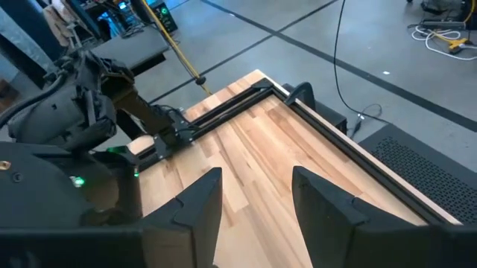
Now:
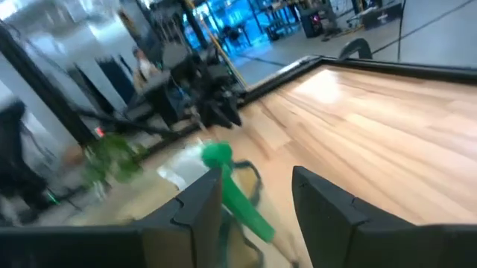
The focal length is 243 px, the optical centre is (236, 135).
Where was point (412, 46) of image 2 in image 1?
[350, 11]
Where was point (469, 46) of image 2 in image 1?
[393, 21]
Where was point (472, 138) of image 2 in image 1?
hidden
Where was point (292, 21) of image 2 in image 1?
out of view
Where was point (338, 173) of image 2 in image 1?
[283, 255]
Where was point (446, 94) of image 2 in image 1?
[358, 183]
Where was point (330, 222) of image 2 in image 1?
on the gripper
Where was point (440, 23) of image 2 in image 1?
out of view
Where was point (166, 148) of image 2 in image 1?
hidden
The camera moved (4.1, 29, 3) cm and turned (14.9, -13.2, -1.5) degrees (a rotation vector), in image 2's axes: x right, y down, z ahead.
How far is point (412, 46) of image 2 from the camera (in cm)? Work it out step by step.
In image 1: (350, 11)
Lens distortion: small
With the camera's turn undone = (350, 11) rotated by (-14.9, 13.2, 1.5) degrees = (415, 75)
Disparity in y = 75 - 46 = 29 px
Pixels from centre = 75 - 135 = -60 px
Depth = (focal length * move down - pixels from centre * move ahead) / disparity = (243 * 29 - (-60) * 3) / 29 = (7047 - (-180)) / 29 = 7227 / 29 = 249.2 cm
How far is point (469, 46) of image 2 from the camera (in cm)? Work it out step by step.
In image 1: (393, 21)
Lens distortion: small
With the camera's turn undone = (393, 21) rotated by (-14.9, 13.2, 1.5) degrees = (470, 82)
Disparity in y = 82 - 46 = 36 px
Pixels from centre = 82 - 135 = -53 px
Depth = (focal length * move down - pixels from centre * move ahead) / disparity = (243 * 29 - (-53) * 3) / 36 = (7047 - (-159)) / 36 = 7206 / 36 = 200.2 cm
